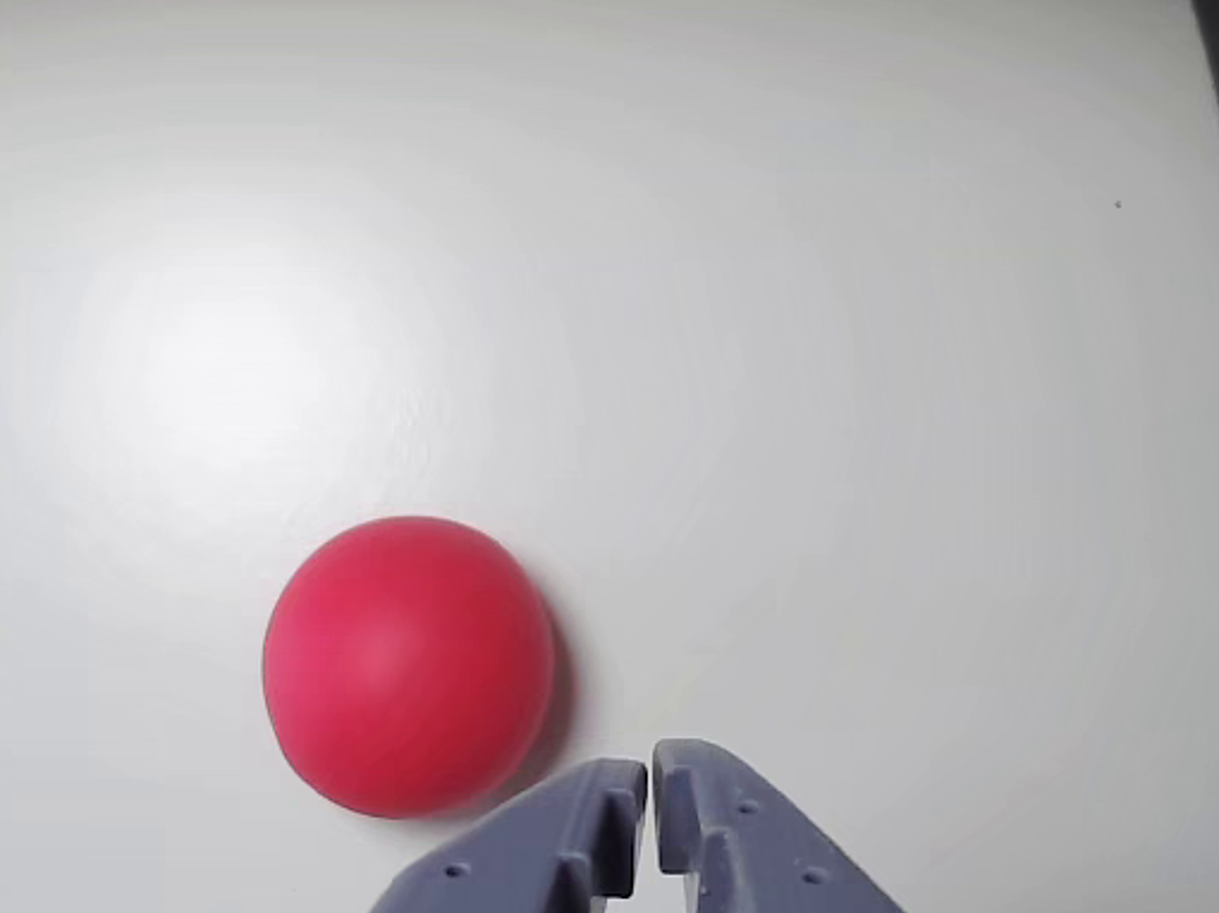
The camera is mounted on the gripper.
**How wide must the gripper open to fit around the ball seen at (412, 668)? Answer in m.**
0.056 meters

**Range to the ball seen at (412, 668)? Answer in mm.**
233 millimeters

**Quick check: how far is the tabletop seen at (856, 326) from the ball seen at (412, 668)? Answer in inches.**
5.6 inches

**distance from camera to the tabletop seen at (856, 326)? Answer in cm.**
30.5 centimeters

